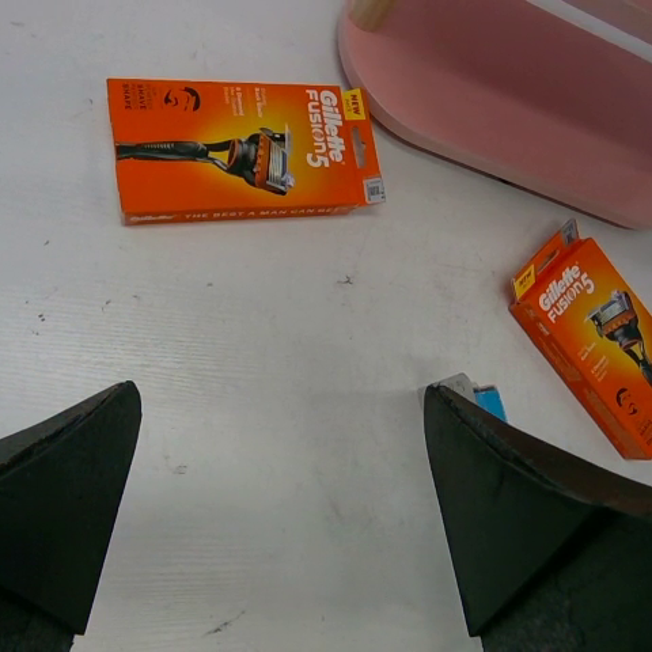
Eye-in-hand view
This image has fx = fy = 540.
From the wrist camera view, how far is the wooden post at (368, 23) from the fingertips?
My estimate: 15.2 in.

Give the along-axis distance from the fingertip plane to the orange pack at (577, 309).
Approximately 8.8 in.

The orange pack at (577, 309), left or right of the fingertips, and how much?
It's 9.3 in right.

